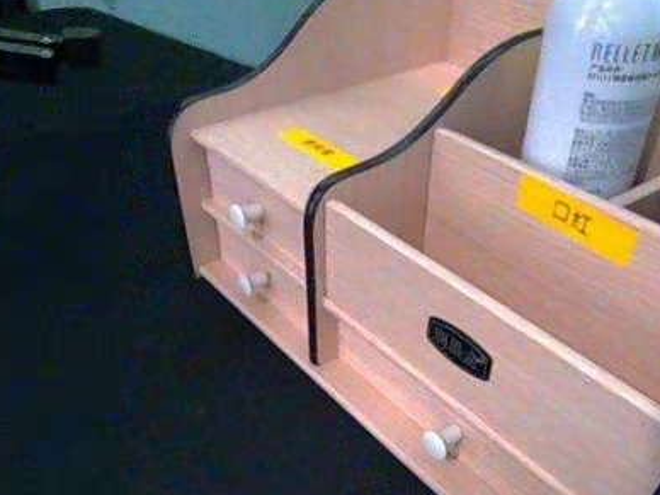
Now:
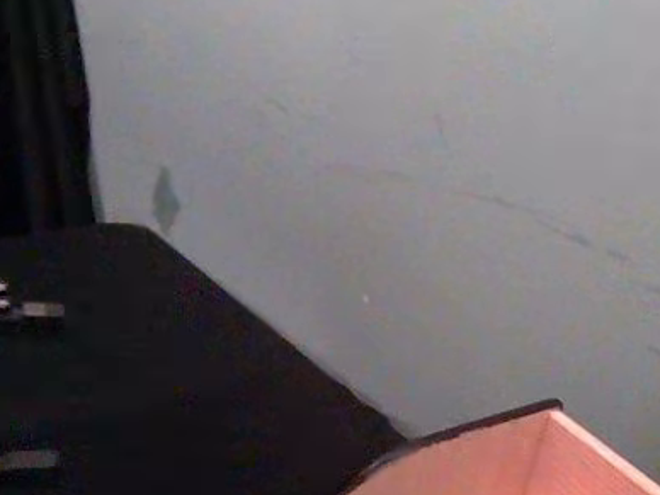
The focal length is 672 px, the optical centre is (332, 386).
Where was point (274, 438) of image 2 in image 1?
hidden
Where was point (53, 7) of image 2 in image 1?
out of view
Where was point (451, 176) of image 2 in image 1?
out of view
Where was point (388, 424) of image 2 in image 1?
hidden
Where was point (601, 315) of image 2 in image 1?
out of view
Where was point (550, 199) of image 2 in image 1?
out of view
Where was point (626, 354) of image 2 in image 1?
out of view
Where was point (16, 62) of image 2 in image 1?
out of view
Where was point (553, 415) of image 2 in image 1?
out of view
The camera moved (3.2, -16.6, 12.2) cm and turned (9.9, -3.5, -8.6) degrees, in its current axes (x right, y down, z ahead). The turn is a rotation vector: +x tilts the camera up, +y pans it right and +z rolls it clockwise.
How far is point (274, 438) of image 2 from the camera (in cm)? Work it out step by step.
In image 1: hidden, so can't triangulate
Estimated depth ≈ 46.5 cm
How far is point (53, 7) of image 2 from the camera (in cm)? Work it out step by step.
In image 1: out of view, so can't triangulate
Estimated depth ≈ 74.5 cm
